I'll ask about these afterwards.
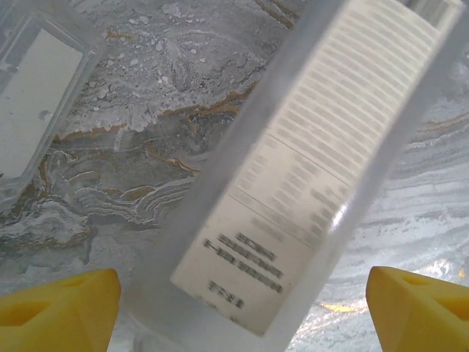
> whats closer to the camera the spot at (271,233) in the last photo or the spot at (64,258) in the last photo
The spot at (271,233) in the last photo
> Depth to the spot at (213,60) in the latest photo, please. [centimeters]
About 15.0 centimeters
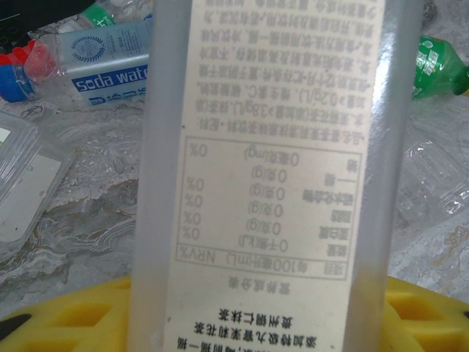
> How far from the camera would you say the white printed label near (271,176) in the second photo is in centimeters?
About 5.0 centimeters
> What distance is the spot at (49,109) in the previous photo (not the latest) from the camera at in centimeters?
About 14.8 centimeters
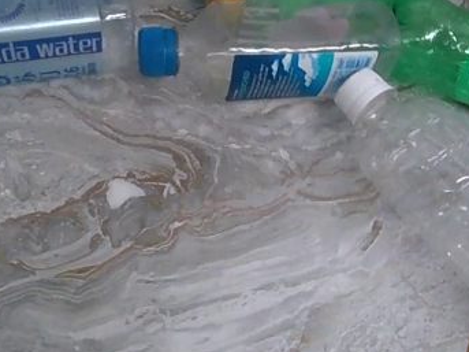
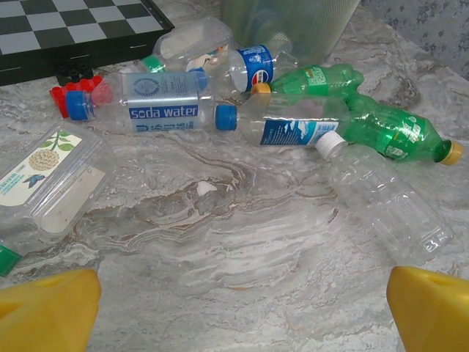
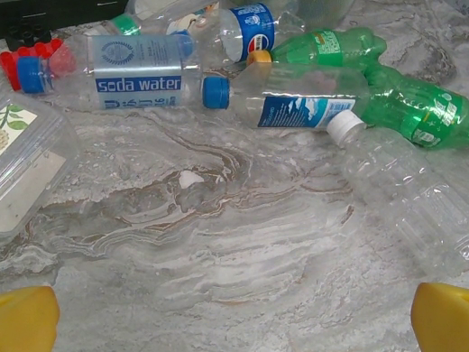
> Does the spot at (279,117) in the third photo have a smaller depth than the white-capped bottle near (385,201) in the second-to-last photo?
No
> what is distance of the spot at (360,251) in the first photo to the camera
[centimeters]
About 14.3 centimeters
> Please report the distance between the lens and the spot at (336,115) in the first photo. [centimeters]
About 9.0 centimeters
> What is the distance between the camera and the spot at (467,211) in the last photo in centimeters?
About 27.3 centimeters
